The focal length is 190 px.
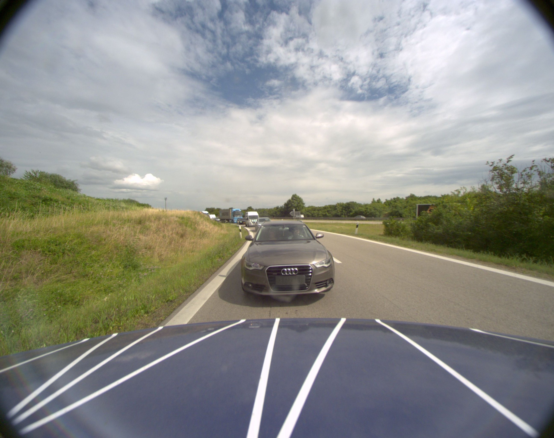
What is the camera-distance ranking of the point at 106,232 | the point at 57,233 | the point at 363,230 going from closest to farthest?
the point at 57,233 → the point at 106,232 → the point at 363,230

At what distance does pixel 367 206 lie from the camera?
69374 millimetres

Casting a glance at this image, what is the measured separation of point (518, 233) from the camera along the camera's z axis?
8750 mm

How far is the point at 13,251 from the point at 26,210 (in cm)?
1001

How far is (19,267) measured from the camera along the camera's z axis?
4.81 metres

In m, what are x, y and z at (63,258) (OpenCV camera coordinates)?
(-6.34, 1.10, 5.74)

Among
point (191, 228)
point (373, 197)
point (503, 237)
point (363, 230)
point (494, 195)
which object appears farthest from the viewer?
point (373, 197)

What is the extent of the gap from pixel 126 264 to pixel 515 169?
57.2 ft

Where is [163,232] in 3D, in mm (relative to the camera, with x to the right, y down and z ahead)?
(-7370, 748, 12478)

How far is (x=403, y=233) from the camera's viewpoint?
19.7 meters

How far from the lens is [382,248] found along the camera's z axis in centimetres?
962

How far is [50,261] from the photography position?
5483 millimetres

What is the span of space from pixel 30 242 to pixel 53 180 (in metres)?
75.9

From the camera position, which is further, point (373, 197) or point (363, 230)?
point (373, 197)

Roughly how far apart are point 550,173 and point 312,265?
1217cm

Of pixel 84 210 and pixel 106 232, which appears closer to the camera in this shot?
pixel 106 232

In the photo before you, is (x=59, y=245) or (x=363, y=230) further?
(x=363, y=230)

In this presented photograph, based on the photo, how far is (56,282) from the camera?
4924 millimetres

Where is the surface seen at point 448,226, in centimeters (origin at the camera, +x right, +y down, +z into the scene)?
(1147, 33, 1307)

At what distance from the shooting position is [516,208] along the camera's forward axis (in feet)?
30.7

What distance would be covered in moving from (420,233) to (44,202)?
28059 millimetres

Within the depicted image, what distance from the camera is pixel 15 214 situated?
10616mm

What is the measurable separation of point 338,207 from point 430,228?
64383 mm
